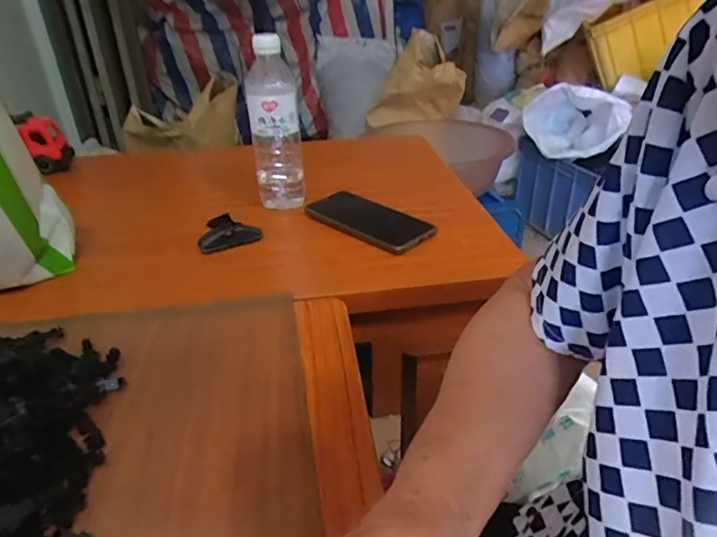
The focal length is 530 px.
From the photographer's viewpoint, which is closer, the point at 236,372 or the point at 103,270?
the point at 236,372

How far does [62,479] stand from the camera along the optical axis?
0.338 metres

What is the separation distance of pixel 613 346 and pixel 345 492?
7.38 inches

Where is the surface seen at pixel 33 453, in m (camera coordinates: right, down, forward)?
(-0.209, 0.119, 0.339)

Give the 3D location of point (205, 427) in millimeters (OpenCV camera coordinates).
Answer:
(-112, 117, 386)

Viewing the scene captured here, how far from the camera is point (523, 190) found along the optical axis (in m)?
1.964

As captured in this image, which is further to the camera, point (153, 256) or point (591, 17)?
point (591, 17)

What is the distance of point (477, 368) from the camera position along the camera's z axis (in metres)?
0.323

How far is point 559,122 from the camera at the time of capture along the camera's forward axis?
6.740 feet

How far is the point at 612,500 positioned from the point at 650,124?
0.180 metres

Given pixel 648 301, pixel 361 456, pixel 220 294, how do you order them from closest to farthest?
1. pixel 648 301
2. pixel 361 456
3. pixel 220 294

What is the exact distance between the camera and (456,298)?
56.4cm

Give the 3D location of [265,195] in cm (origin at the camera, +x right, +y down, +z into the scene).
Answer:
(-12.7, -10.0, 72.2)

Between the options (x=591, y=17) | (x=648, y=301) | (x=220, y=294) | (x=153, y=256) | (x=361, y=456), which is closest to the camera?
(x=648, y=301)

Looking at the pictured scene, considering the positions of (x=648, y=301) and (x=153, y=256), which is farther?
(x=153, y=256)

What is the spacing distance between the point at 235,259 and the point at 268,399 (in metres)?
0.230

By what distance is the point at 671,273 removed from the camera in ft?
0.773

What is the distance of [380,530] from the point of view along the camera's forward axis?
0.711ft

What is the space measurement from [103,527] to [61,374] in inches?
5.28

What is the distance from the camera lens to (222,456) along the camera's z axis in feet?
1.197

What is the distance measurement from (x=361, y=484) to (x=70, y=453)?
19.6 cm

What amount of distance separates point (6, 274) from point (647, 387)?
553 millimetres

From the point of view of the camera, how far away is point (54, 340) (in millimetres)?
454
